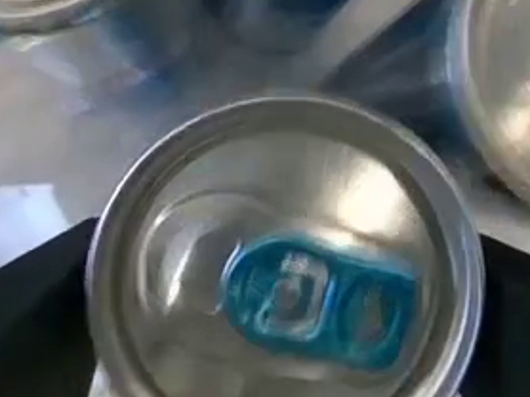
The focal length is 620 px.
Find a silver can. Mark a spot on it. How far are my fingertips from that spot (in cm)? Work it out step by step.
Where the fingertips would meet: at (277, 249), depth ≈ 11.0 cm
Silver can: at (285, 260), depth ≈ 8.0 cm
Forward = object depth − fingertip depth = 8.0 − 11.0 = -3.0 cm
Right of the fingertips ≈ -0.2 cm
Down from the fingertips ≈ -0.4 cm
Total distance = √(forward² + right² + down²) = √((-3.0)² + (-0.2)² + (-0.4)²) = 3.0 cm
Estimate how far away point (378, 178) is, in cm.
8.2
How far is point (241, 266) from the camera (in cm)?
7.9
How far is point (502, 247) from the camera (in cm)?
9.0
